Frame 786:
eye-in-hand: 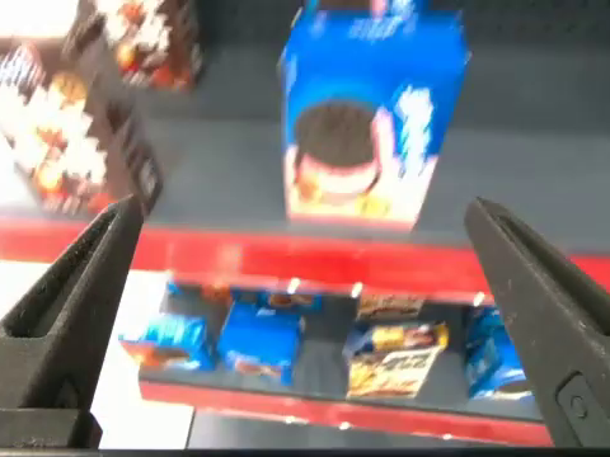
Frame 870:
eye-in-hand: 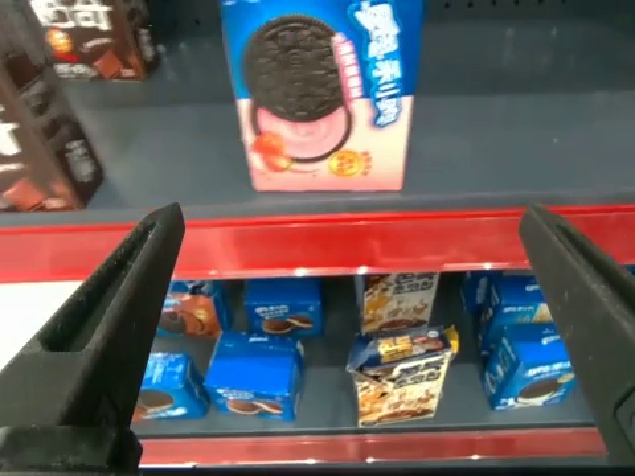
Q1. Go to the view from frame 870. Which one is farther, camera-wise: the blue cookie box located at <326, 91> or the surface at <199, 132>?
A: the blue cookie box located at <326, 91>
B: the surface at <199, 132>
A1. B: the surface at <199, 132>

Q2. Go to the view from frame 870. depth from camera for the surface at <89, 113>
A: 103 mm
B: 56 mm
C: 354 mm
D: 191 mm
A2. C: 354 mm

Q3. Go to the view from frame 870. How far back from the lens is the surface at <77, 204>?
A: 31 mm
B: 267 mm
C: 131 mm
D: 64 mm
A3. B: 267 mm

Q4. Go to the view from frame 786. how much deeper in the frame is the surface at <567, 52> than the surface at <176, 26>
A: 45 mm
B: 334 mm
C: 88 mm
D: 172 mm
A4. C: 88 mm

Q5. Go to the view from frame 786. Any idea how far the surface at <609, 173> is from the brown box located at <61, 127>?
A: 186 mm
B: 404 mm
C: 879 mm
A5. B: 404 mm

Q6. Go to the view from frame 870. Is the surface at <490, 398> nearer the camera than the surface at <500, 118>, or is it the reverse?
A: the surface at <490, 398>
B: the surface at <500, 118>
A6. B: the surface at <500, 118>

